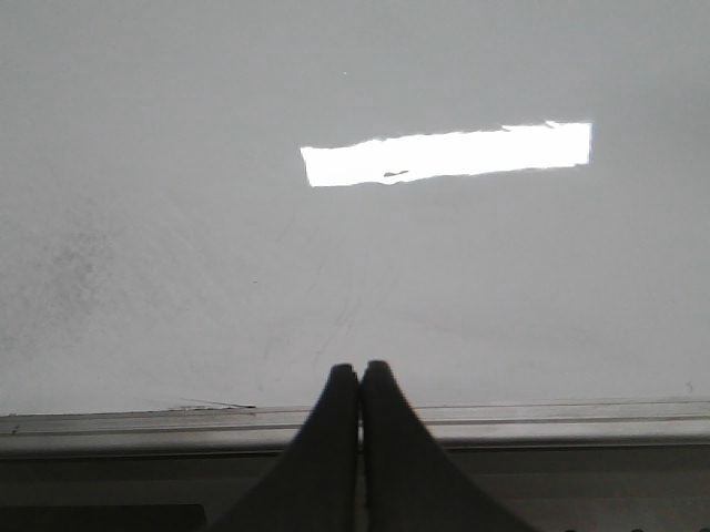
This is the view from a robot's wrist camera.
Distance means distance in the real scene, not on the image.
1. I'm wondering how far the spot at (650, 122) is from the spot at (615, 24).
about 67 mm
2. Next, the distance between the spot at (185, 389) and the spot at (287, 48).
about 220 mm
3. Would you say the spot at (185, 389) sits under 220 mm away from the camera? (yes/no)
no
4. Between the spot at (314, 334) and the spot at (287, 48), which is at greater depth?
the spot at (287, 48)
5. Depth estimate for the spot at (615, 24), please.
about 324 mm
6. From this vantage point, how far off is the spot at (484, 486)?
about 295 mm
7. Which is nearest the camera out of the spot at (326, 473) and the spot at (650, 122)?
the spot at (326, 473)
